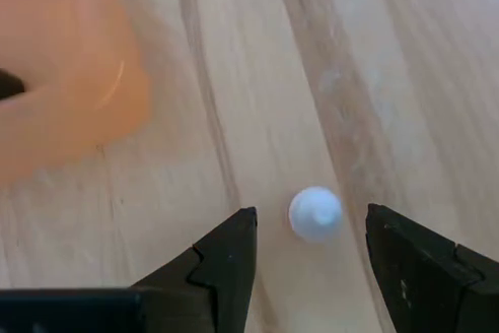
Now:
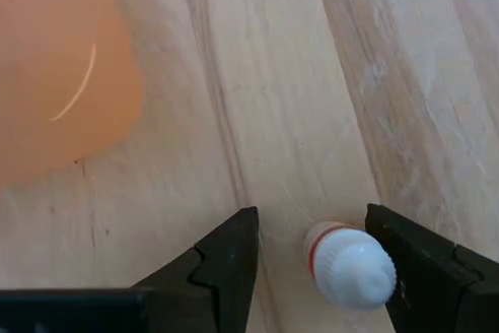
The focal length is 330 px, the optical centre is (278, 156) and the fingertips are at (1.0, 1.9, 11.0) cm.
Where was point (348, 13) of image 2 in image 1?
[310, 30]
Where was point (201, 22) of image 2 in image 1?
[195, 39]
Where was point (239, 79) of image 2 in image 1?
[226, 86]
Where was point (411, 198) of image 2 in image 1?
[360, 173]
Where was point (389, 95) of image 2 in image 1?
[343, 92]
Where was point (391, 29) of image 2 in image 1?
[344, 41]
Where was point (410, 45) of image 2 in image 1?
[358, 53]
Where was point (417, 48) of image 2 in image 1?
[364, 55]
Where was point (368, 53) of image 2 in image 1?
[326, 60]
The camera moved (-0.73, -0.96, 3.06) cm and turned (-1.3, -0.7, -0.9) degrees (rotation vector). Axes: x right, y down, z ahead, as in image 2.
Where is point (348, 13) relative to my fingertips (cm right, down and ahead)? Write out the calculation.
In image 1: (310, 30)
Lens distortion: small
Without the rotation = (310, 30) rotated by (1.3, 0.7, 0.9) degrees = (316, 22)
Parallax in x = 316 - 348 = -32 px
Pixels from centre = 316 - 278 = 38 px
Depth = (focal length * move right - pixels from centre * move ahead) / parallax = (330 * (-0.73) - 38 * 3.06) / (-32) = (-240.9 - 116.28) / (-32) = -357.18 / (-32) = 11.2 cm
Right of the camera = (x - centre x) * depth / focal length = (348 - 278) * 11.2 / 330 = 2.4 cm
Down from the camera = (y - centre y) * depth / focal length = (13 - 156) * 11.2 / 330 = -4.9 cm
Offset = (right, down, depth) - fingertips = (2.4, -4.9, 11.2) - (1.0, 1.9, 11.0) = (1.4, -6.8, 0.2) cm
Would the fingertips close on that exact spot? no
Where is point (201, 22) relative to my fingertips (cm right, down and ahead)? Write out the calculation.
In image 1: (195, 39)
Lens distortion: small
Without the rotation = (195, 39) rotated by (1.3, 0.7, 0.9) degrees = (201, 30)
Parallax in y = 30 - 22 = 8 px, too small to triangulate
Depth by eye ~ 10.6 cm
Right of the camera = (x - centre x) * depth / focal length = (201 - 278) * 10.6 / 330 = -2.5 cm
Down from the camera = (y - centre y) * depth / focal length = (22 - 156) * 10.6 / 330 = -4.3 cm
Offset = (right, down, depth) - fingertips = (-2.5, -4.3, 10.6) - (1.0, 1.9, 11.0) = (-3.5, -6.2, -0.4) cm
Would the fingertips close on that exact spot? no
